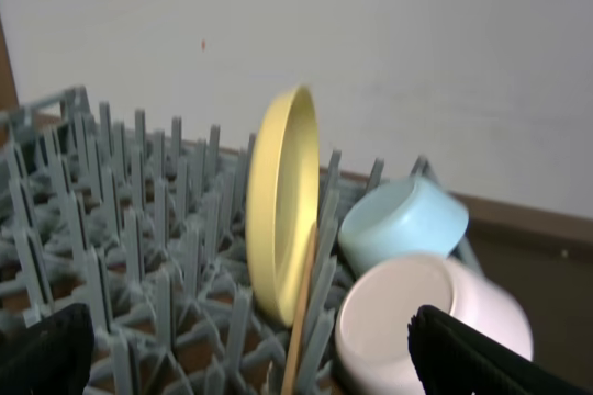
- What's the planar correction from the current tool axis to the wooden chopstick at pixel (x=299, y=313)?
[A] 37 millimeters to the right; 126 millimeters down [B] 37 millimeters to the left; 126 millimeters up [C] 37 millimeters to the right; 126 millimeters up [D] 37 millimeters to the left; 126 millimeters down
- A
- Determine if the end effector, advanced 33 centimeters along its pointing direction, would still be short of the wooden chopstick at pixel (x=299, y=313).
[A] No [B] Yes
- A
